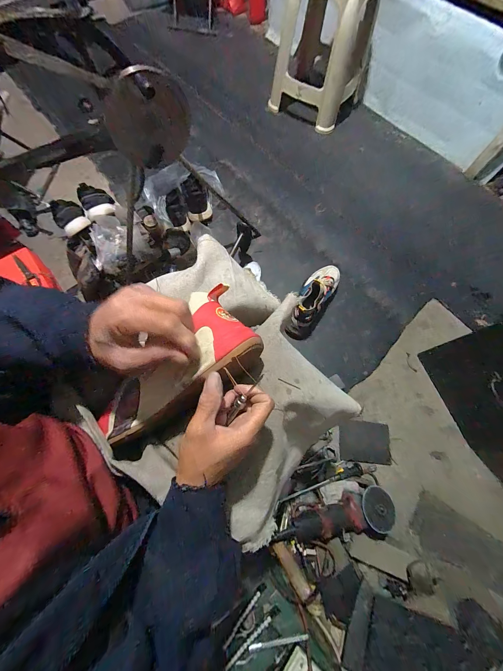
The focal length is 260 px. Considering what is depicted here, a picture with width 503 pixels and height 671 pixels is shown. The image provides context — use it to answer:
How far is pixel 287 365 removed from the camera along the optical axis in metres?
0.378

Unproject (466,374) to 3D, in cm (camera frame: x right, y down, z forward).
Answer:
(63.8, 11.6, 75.6)

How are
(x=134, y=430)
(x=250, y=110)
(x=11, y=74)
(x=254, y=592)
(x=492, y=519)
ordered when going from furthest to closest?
1. (x=250, y=110)
2. (x=492, y=519)
3. (x=254, y=592)
4. (x=11, y=74)
5. (x=134, y=430)

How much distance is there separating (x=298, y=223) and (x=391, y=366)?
0.589 m

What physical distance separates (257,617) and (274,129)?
152.0cm

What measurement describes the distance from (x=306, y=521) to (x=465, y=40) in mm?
1487

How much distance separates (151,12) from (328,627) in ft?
7.359

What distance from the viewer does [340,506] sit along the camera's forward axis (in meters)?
0.633

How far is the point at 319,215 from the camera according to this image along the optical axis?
0.955m

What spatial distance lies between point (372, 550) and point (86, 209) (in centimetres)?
120.9

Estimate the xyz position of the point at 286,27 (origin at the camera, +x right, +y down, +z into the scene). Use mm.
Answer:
(126, -1105, 915)

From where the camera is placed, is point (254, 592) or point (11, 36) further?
point (254, 592)

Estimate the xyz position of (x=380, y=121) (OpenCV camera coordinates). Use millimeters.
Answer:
(540, -892, 1066)

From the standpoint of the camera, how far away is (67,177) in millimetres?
878

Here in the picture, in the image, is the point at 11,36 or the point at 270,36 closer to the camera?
the point at 11,36

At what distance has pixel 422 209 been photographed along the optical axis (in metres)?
0.920

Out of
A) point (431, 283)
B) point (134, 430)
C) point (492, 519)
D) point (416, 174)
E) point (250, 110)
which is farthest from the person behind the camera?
point (250, 110)

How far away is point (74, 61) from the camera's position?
0.378 meters

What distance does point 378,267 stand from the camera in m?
0.900

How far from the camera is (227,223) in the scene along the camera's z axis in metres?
0.917

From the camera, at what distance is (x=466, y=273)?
871 millimetres

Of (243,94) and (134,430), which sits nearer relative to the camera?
(134,430)

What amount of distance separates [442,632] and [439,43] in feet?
5.340
